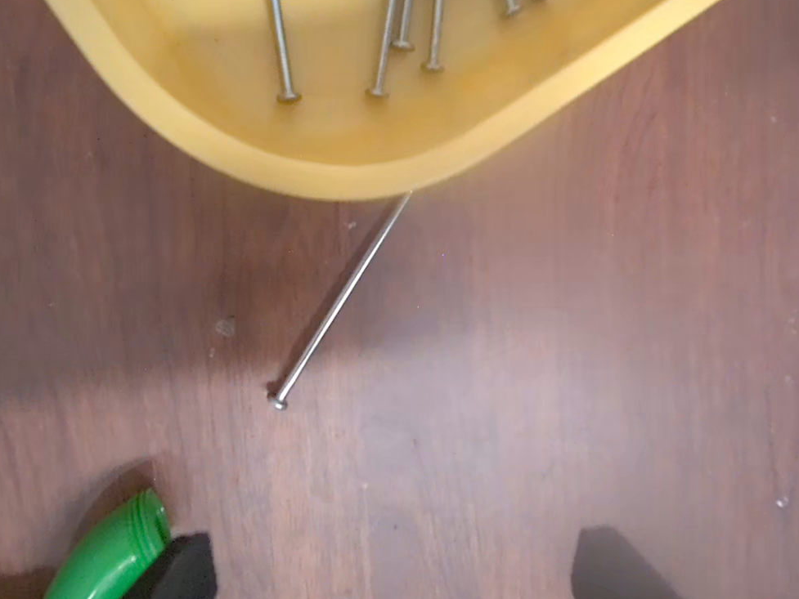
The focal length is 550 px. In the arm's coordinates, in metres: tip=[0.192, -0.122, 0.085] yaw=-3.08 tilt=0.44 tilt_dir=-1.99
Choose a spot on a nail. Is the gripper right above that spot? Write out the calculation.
Nail: pixel (276, 20)
Going straight down, the gripper lands at: (344, 391)
Error right in the image ≈ -0.019 m
Error up in the image ≈ 0.102 m
Image right, in the arm's axes = (cos(yaw), sin(yaw)) = (cos(-3.08), sin(-3.08)) = (-0.998, -0.062)
Image up, in the arm's axes = (-sin(yaw), cos(yaw)) = (0.062, -0.998)
Move = error right * image right + error up * image up = -0.019 * (-0.998, -0.062) + 0.102 * (0.062, -0.998) = (0.025, -0.101) m
Goal = tip + move = (0.192, -0.122) + (0.025, -0.101) = (0.217, -0.223) m
Distance to move = sqrt(0.025^2 + (-0.101)^2) = 0.104 m
Lined up (within 0.02 m)? 0.104 >= 0.02, so no
